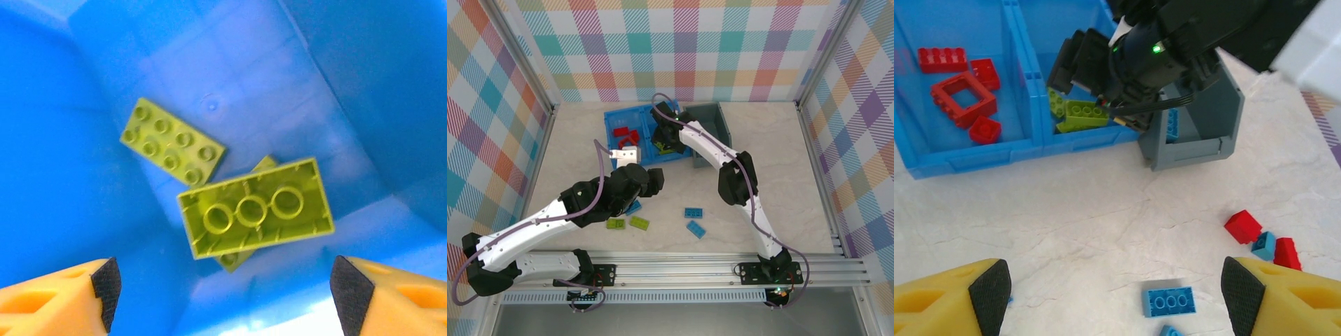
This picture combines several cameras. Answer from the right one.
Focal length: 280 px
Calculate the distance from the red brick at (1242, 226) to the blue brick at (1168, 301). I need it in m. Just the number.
0.165

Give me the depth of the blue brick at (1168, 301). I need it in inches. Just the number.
13.8

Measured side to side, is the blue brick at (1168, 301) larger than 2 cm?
Yes

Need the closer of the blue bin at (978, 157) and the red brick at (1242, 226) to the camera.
blue bin

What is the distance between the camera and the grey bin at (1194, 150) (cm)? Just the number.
42.6

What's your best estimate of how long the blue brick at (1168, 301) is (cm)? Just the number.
6.8

